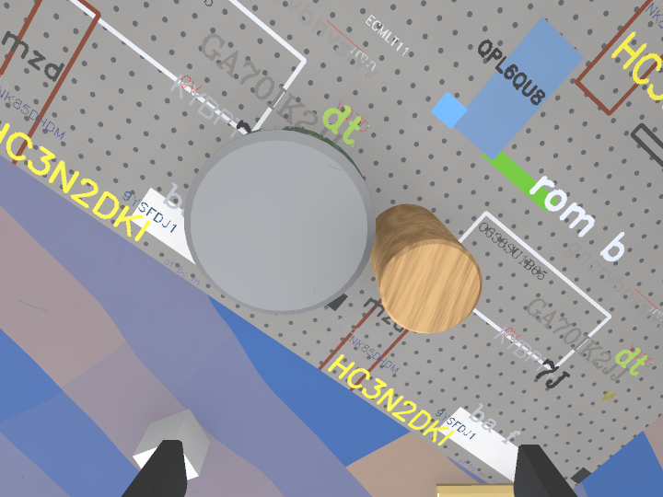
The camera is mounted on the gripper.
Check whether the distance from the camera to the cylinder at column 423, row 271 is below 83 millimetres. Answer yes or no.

no

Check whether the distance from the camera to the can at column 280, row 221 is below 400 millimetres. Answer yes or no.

yes

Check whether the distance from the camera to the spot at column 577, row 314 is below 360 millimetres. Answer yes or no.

yes

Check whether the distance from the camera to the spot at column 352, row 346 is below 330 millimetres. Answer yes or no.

yes

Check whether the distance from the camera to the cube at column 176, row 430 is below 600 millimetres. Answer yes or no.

yes

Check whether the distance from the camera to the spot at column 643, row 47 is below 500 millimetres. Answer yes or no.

yes

